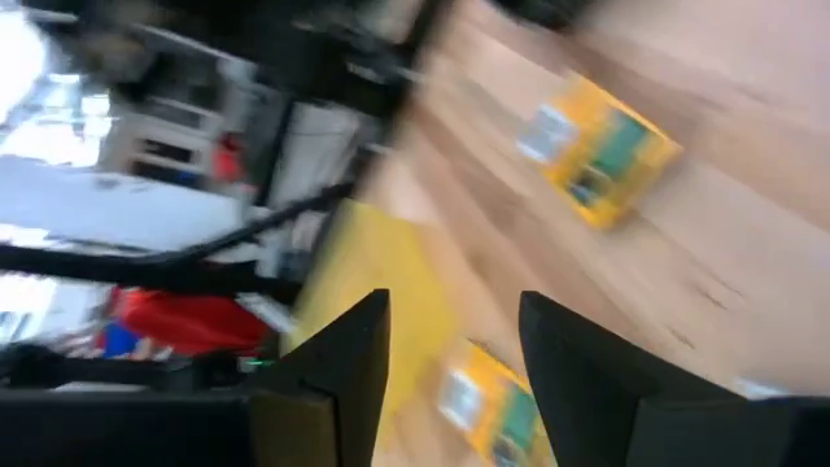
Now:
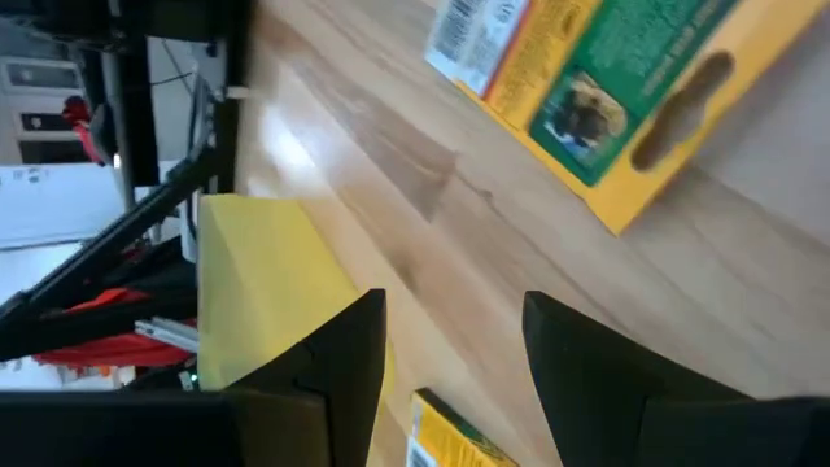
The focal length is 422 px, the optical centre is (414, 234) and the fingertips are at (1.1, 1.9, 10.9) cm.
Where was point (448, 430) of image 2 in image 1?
[496, 370]
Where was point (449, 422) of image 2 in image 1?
[499, 364]
